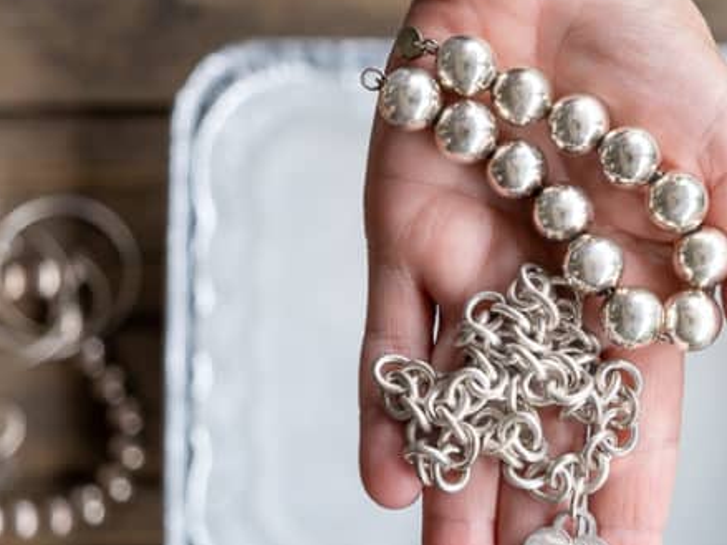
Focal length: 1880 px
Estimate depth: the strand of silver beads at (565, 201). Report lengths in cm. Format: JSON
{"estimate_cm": 47.7}
